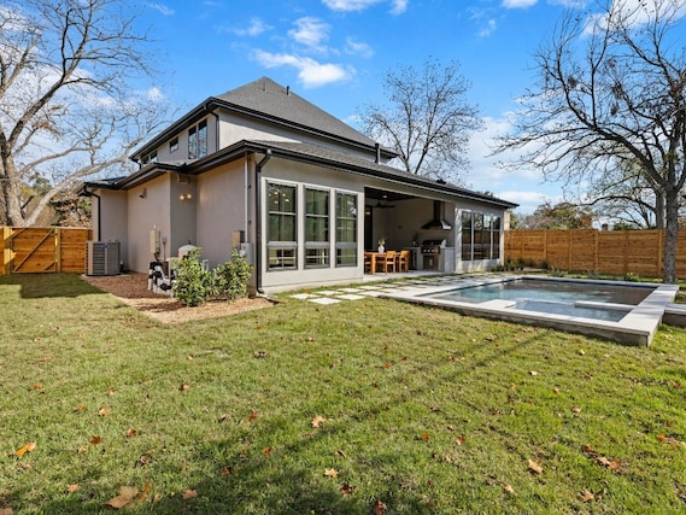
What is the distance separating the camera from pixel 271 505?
182 cm

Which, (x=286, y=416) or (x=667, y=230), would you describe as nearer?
(x=286, y=416)

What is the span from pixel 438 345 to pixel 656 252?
14366 mm

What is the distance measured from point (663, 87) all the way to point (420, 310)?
10.6 m

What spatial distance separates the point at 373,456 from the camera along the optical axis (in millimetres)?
2231

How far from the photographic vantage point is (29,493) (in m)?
1.88

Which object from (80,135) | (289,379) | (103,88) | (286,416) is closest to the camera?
(286,416)

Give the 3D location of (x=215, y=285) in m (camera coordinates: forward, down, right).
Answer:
(7.16, 0.55, -2.54)

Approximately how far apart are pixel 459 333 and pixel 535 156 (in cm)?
986

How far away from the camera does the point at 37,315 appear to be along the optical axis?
594 centimetres

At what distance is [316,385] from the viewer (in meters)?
3.28

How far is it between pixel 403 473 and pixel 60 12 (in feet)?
66.9

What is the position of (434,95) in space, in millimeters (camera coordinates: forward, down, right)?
(23366, -10380, 5875)

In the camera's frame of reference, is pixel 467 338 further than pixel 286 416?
Yes

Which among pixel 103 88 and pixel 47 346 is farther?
pixel 103 88

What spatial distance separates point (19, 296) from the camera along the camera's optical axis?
778 centimetres

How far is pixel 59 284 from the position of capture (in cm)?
976

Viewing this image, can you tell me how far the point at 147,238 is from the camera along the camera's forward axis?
37.4 feet

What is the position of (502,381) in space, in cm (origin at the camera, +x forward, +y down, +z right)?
(337, 115, 147)

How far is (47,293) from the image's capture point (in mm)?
8132

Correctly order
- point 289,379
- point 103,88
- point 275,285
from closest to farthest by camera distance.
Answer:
point 289,379 < point 275,285 < point 103,88

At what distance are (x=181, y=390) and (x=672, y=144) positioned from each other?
1419cm

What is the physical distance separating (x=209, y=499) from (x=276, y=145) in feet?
26.4
